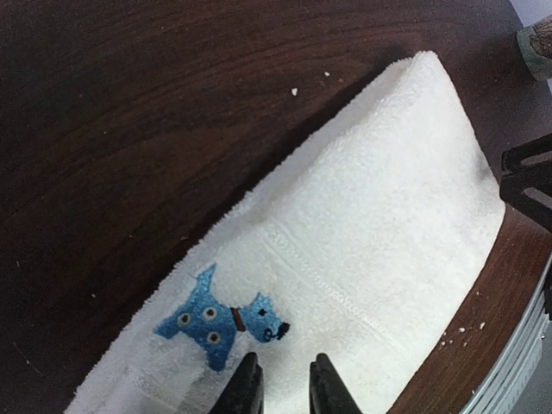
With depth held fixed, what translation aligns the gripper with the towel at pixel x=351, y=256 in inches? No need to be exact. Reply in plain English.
The gripper is lined up with the towel once it moves 1 in to the right and 1 in up.
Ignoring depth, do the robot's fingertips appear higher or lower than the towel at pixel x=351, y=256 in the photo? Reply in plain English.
In the photo, the robot's fingertips appear lower than the towel at pixel x=351, y=256.
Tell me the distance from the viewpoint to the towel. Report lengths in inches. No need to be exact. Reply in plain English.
The z-distance from the camera to the towel is 4 in.
